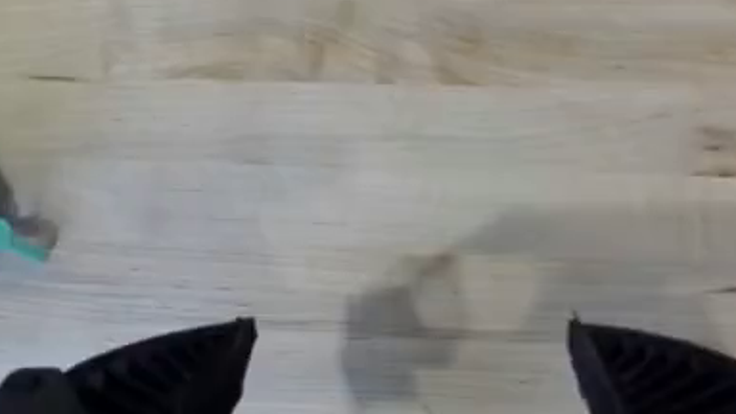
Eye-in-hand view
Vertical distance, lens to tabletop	14.8 in
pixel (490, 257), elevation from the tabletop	0.0 in
